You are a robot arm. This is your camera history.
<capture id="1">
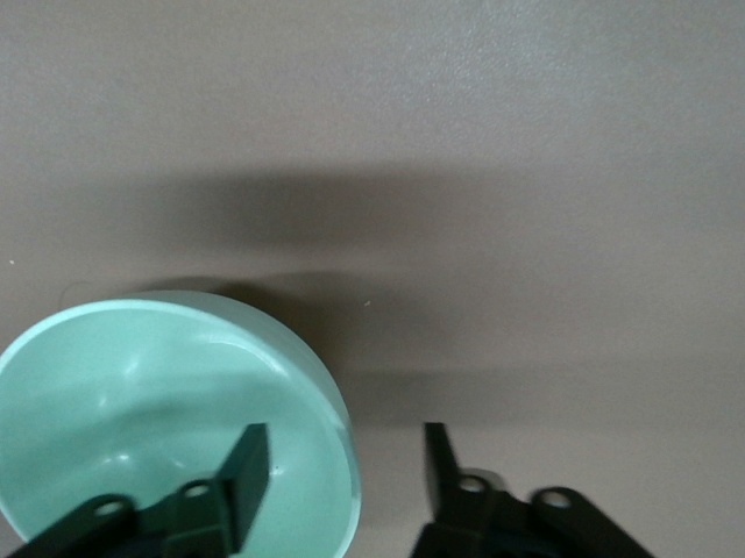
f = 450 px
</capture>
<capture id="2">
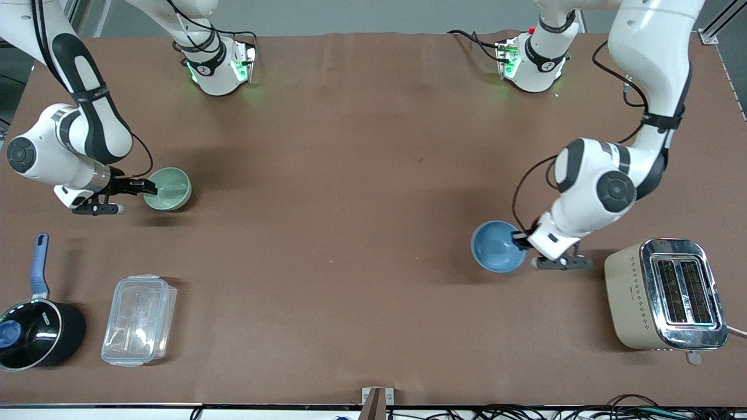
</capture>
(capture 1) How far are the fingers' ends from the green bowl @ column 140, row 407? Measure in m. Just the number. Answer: 0.100
